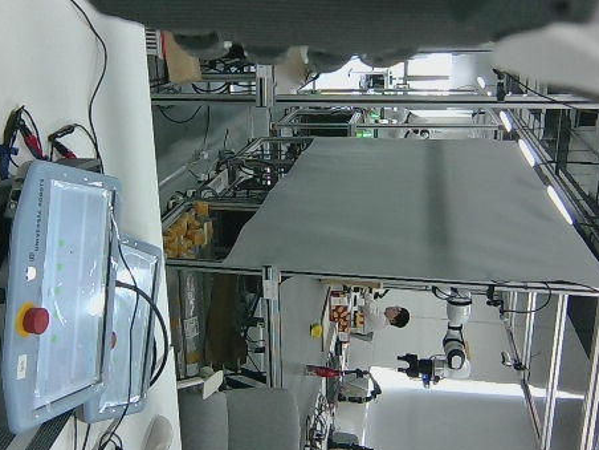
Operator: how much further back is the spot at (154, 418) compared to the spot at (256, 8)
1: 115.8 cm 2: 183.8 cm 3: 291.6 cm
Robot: 1
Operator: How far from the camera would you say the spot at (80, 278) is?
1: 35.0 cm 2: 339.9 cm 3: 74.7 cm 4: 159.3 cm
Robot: 3
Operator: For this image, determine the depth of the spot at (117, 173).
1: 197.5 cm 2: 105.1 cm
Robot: 2
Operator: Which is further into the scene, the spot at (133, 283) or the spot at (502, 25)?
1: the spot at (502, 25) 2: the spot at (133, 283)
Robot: 2
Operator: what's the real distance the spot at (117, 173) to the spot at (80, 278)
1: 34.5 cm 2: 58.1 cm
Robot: 1
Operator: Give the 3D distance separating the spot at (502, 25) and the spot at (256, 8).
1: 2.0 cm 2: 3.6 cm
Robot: 2
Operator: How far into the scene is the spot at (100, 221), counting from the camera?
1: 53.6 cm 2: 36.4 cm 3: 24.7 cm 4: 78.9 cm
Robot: 4
